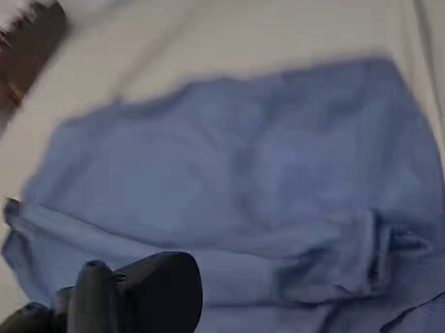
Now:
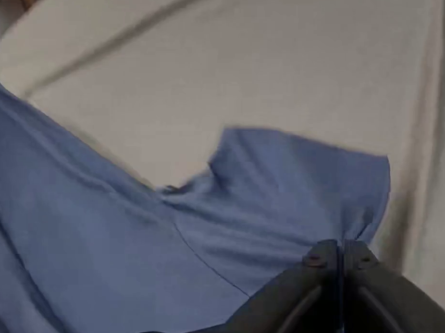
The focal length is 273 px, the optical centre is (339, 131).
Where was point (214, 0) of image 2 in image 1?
[182, 46]
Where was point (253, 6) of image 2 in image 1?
[219, 40]
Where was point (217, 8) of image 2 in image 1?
[186, 53]
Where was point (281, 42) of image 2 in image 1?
[252, 65]
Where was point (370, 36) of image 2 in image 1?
[340, 30]
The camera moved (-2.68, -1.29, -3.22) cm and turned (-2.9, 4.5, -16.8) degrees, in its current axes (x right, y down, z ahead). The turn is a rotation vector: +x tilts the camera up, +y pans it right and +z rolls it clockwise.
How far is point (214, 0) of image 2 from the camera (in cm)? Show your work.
Same point in image 1: (182, 46)
Lens distortion: too large to triangulate
Depth ~ 40.9 cm
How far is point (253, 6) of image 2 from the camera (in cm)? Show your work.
Same point in image 1: (219, 40)
Lens distortion: too large to triangulate
Depth ~ 39.6 cm
